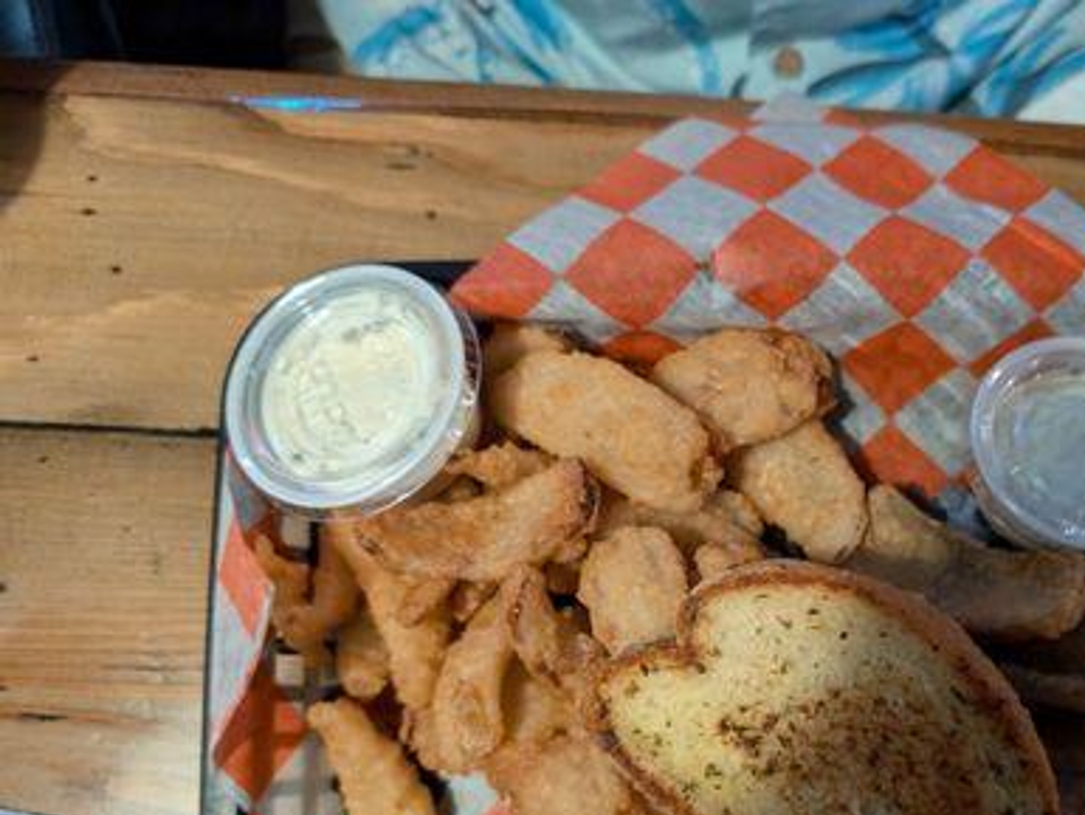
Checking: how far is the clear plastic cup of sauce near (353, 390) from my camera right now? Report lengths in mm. 470
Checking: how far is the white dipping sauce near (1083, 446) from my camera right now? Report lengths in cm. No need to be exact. 50
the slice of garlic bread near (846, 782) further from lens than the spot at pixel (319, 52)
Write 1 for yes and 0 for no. 0
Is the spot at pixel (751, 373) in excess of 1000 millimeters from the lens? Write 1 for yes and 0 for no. 0
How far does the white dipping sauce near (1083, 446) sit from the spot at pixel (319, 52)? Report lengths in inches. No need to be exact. 11
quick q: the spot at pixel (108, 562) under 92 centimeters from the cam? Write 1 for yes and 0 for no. 1
